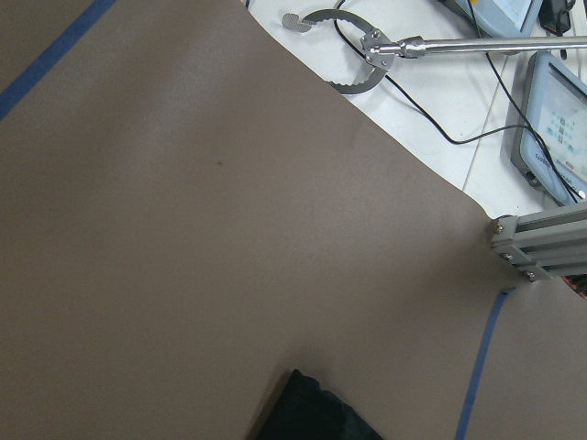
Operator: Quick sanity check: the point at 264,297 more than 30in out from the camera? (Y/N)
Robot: N
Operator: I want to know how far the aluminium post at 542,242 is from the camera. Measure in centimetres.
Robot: 35.8cm
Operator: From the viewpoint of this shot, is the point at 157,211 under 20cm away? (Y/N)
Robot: N
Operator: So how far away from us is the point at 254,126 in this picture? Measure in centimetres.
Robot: 31.6cm
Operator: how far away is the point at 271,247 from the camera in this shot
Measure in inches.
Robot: 12.0in
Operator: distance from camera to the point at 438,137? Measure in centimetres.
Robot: 55.3cm
